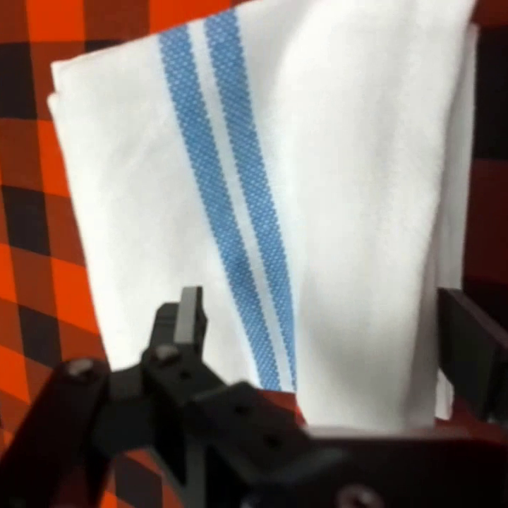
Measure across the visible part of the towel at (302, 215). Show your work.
Real span ~ 15.3 cm
Edges: (75, 215), (463, 215)
Span in pixels = 463 - 75 = 388 px
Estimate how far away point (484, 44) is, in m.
0.158
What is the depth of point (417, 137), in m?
0.148
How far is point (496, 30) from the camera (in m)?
0.155
